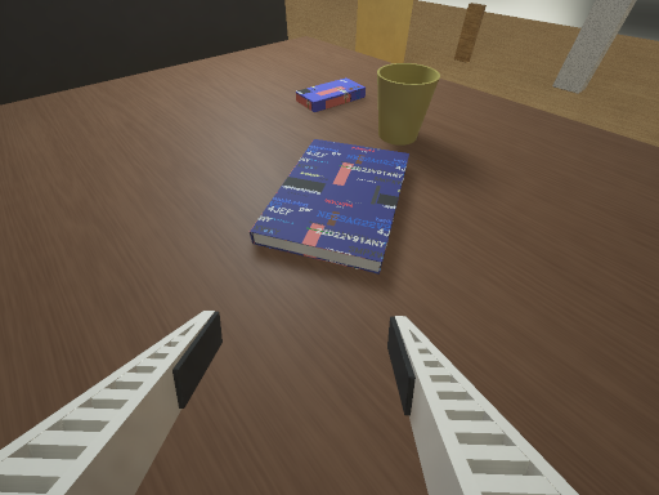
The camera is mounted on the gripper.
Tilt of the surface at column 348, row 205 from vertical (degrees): 90
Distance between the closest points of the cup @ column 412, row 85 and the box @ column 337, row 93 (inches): 5
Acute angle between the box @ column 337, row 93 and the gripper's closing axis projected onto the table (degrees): 37
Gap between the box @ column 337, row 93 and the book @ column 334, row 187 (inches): 5
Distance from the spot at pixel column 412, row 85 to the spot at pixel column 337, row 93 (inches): 8
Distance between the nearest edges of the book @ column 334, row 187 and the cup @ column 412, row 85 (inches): 2
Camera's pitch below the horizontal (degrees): 47
